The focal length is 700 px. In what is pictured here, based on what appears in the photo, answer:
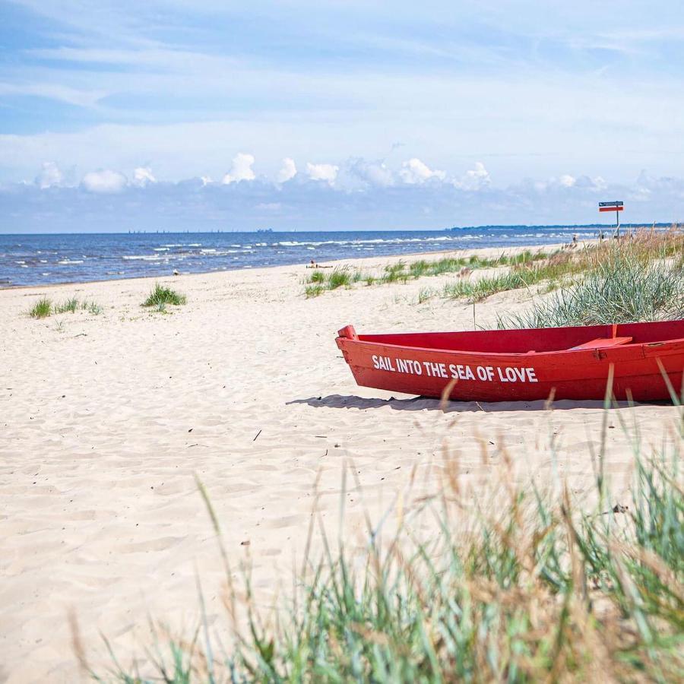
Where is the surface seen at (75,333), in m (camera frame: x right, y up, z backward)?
(-4.60, 0.15, -12.12)

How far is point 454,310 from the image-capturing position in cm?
1137

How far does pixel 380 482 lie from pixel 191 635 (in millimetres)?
1548

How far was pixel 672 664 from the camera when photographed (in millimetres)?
1495

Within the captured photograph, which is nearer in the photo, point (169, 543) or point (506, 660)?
point (506, 660)

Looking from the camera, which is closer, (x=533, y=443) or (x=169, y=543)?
(x=169, y=543)

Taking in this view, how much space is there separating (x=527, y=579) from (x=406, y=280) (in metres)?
16.4

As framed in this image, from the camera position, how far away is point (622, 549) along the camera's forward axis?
204 centimetres

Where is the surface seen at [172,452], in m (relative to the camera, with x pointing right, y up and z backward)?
(-1.24, -0.81, -5.13)

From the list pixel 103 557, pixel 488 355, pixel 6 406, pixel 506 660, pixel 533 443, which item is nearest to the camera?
pixel 506 660

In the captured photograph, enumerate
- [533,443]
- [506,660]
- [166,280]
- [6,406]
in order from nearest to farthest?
[506,660]
[533,443]
[6,406]
[166,280]

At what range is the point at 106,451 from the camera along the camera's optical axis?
5285mm

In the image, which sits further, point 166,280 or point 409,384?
point 166,280

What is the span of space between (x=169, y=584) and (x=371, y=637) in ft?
5.57

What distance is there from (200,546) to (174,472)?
4.41 ft

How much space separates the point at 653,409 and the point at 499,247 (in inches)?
1713

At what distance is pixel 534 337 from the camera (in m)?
6.39

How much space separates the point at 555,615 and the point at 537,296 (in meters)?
9.49

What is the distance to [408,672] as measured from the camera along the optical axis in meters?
1.41

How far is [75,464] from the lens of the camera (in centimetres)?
497

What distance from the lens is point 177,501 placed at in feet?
12.9

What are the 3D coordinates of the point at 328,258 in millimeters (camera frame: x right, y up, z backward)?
(-808, 5057, -42625)

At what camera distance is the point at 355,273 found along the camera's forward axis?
1942 cm
